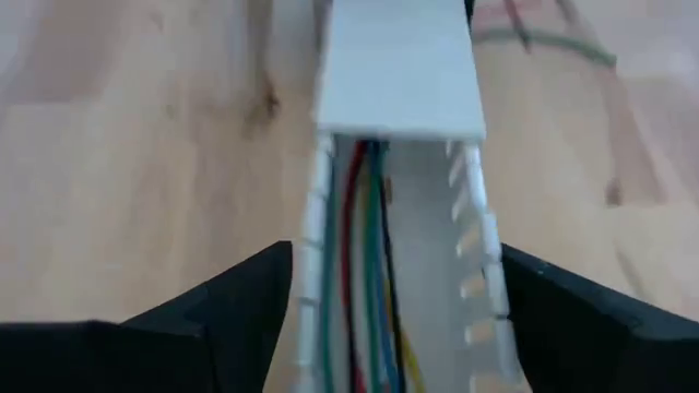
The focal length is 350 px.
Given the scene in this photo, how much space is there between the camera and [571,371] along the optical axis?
0.07 metres

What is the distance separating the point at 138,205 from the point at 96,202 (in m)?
0.02

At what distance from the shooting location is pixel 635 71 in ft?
0.65

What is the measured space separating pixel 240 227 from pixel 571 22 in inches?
9.08

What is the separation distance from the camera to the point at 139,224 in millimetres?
146

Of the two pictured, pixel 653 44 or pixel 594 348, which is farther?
pixel 653 44

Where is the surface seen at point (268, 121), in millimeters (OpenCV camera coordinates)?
(-41, -39, 174)

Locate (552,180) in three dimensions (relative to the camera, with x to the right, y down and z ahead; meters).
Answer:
(0.093, -0.009, 0.164)

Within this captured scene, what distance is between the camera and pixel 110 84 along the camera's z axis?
17.9cm

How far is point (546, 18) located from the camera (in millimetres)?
219

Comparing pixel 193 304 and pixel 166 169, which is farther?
pixel 166 169

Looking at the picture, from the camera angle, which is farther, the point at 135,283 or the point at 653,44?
the point at 653,44

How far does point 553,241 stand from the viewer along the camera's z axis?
0.492 feet

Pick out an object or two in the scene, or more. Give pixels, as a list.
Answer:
- cables (366, 272)

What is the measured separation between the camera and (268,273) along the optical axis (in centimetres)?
9.1

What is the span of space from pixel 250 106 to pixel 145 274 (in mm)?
91

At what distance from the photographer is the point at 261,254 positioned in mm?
95

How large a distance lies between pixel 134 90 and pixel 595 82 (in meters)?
0.25
